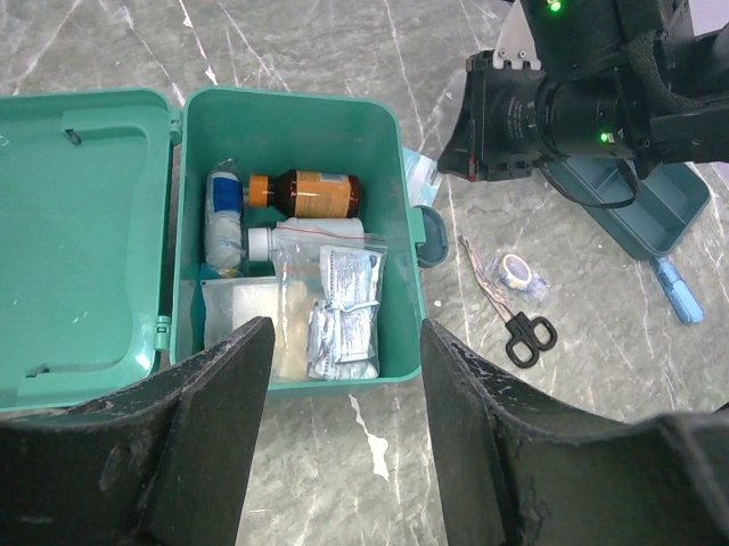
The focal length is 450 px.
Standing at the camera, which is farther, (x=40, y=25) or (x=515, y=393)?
(x=40, y=25)

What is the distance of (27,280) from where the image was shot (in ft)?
0.957

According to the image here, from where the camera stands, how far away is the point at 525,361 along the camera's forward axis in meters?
0.440

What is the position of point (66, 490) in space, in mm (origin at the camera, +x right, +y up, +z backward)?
(-35, -25, -52)

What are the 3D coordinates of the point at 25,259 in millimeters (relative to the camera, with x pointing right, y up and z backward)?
(-227, 11, -296)

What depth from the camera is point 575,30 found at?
24.1 centimetres

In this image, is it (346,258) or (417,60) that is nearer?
(346,258)

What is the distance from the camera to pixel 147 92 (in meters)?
0.310

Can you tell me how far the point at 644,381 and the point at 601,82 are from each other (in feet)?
1.119

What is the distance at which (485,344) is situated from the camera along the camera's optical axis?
0.437m

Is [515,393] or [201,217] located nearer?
[515,393]

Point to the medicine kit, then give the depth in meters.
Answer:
(296, 125), 0.362 meters

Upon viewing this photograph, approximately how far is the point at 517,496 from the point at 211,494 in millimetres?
63

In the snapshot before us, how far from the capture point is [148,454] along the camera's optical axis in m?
0.065

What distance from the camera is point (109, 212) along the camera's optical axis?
0.306 m

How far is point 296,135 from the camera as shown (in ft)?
1.225

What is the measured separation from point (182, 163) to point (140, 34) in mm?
278

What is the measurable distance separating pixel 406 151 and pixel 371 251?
0.596 feet
